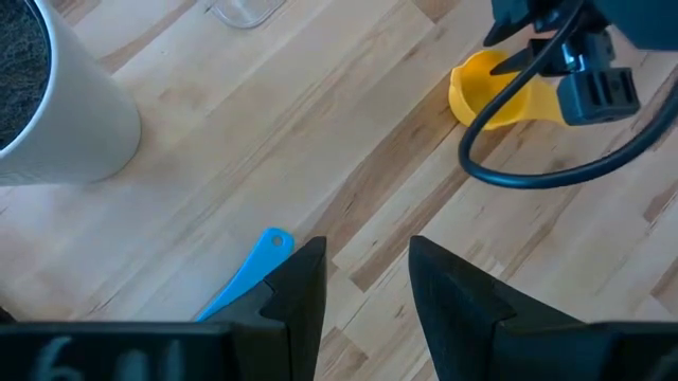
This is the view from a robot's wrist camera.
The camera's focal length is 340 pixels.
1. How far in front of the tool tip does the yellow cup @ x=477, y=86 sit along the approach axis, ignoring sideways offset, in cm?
26 cm.
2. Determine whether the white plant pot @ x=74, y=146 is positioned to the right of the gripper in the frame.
No.
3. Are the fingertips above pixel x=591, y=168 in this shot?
No.
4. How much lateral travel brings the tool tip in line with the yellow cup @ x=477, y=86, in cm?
12 cm to the right.
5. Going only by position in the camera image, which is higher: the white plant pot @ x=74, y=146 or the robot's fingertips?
The white plant pot @ x=74, y=146.
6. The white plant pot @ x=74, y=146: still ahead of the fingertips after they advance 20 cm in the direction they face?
No.
